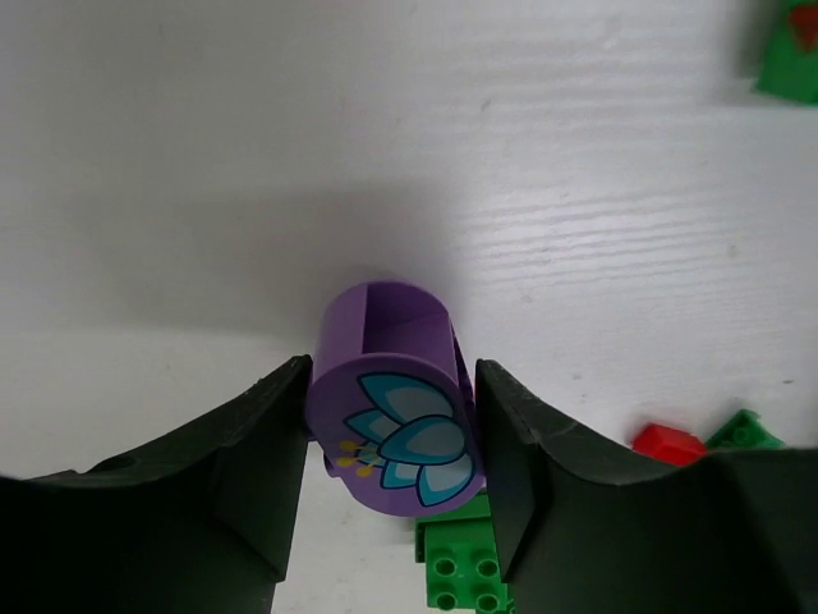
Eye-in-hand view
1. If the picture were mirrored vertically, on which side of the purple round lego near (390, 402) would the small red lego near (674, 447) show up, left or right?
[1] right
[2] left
[1] right
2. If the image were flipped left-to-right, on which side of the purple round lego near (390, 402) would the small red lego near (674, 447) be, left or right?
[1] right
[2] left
[2] left
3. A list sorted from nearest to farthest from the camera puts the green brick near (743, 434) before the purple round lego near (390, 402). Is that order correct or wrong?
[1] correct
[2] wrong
[2] wrong
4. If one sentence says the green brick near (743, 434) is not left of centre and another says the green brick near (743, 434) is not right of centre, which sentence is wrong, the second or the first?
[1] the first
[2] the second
[2] the second
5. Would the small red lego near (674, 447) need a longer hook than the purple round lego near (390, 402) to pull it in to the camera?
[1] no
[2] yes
[2] yes
